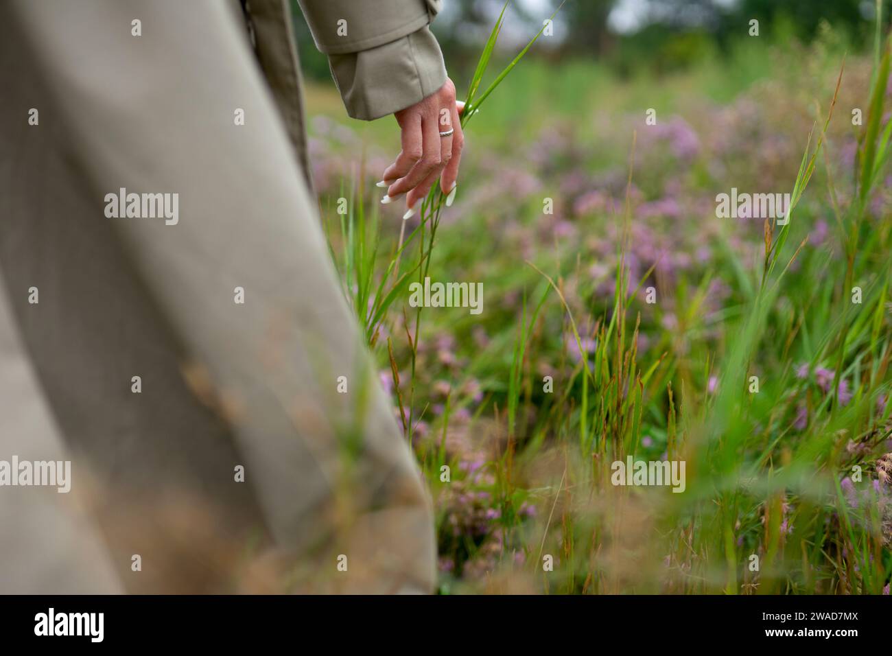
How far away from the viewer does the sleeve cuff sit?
112.2 cm

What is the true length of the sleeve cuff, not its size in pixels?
13.5 cm

